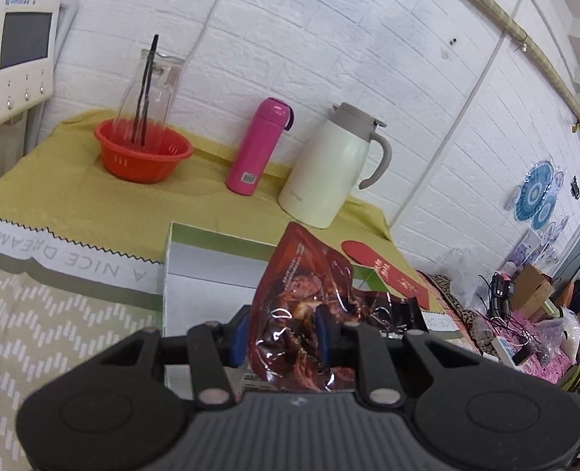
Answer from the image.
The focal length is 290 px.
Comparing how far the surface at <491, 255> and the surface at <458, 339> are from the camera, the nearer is the surface at <458, 339>.
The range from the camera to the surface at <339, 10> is 46 centimeters.
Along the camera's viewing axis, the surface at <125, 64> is 43 centimeters out.
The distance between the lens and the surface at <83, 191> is 34 centimeters.
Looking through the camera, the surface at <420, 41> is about 53 centimeters away.
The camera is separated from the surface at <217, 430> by 5 centimeters.
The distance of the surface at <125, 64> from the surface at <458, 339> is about 85 centimeters.
